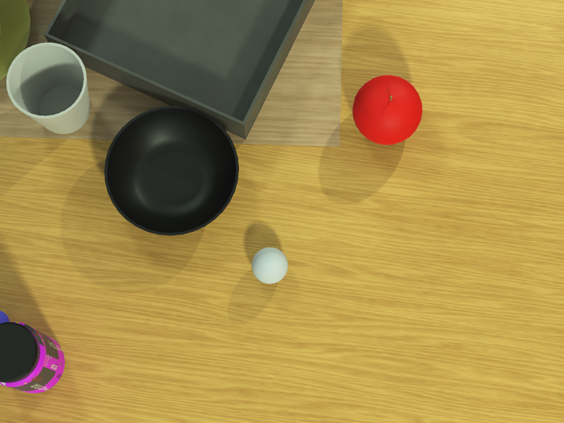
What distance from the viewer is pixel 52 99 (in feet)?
4.129

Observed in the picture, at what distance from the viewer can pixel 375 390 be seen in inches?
46.81

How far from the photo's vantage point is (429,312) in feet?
3.963

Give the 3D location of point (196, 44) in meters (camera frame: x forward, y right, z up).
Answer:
(1.275, -0.099, 0.193)

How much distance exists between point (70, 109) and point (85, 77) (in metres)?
0.039

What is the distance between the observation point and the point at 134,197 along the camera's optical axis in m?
1.224

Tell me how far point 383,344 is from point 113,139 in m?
0.371

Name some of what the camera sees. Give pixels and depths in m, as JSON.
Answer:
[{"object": "jar", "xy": [29, 358], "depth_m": 1.066}, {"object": "cup", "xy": [50, 87], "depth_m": 1.256}]

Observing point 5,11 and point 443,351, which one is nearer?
point 443,351

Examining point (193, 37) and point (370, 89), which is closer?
point (370, 89)

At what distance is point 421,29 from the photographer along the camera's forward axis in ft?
4.209

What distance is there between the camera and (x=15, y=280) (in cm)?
121.6

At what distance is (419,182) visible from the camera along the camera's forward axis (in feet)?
4.073

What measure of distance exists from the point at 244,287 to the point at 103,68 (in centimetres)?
29.5

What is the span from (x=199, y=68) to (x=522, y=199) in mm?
397

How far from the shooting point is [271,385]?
1.190m

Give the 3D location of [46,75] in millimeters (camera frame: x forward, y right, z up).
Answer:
(1232, -263, 152)
